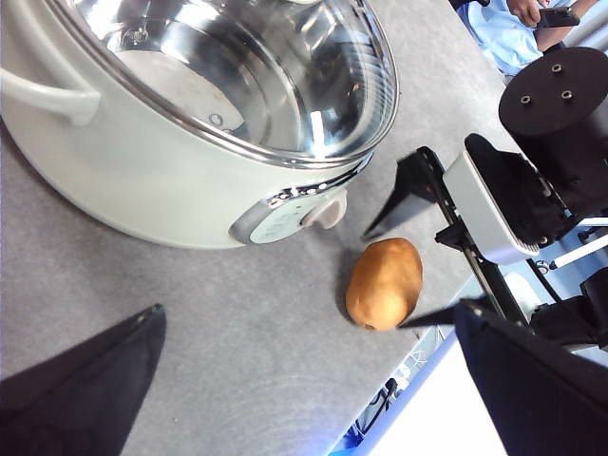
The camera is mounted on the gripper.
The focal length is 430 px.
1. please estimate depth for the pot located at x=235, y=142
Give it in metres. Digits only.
0.208
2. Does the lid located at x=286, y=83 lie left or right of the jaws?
left
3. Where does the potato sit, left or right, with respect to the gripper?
right
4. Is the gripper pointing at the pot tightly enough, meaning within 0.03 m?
No.
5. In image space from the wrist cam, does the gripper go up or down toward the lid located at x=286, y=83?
up
